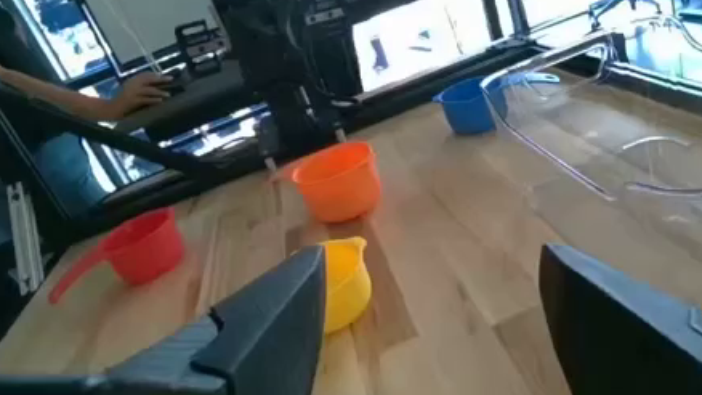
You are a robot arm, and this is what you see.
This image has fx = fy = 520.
Need depth of point (662,341) from the camera. In cm, please. Answer in a sentence.
From the viewpoint of this photo, point (662,341) is 6 centimetres away.

Need depth of point (117,40) from the camera. In cm, please. Answer in a sentence.
From the viewpoint of this photo, point (117,40) is 344 centimetres away.

Need depth of point (58,313) from the camera. In cm, please. Answer in a sentence.
From the viewpoint of this photo, point (58,313) is 58 centimetres away.

Need depth of point (532,344) from the camera. In cm, please. Answer in a sentence.
From the viewpoint of this photo, point (532,344) is 31 centimetres away.

Need depth of point (648,114) from the camera. In cm, please. Answer in a sentence.
From the viewpoint of this photo, point (648,114) is 49 centimetres away.

Need depth of point (379,275) from the camera. In cm, please. Answer in a sentence.
From the viewpoint of this photo, point (379,275) is 43 centimetres away.

